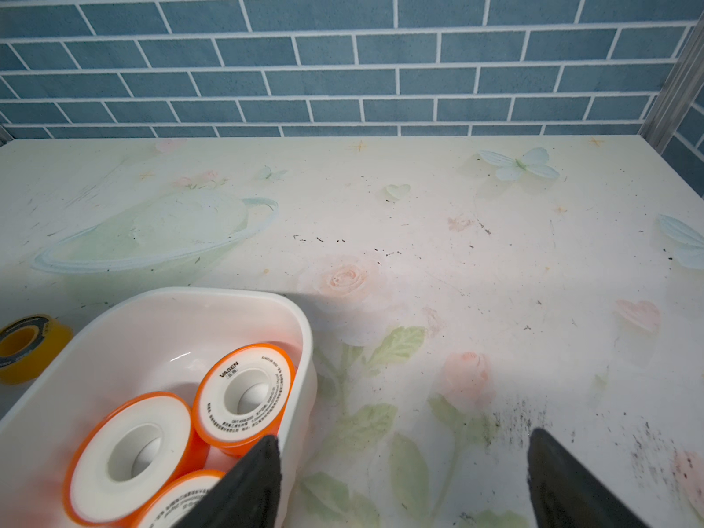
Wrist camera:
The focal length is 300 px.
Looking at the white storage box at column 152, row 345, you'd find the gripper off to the right in this shot.
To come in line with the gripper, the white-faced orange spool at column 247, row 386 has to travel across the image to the right.
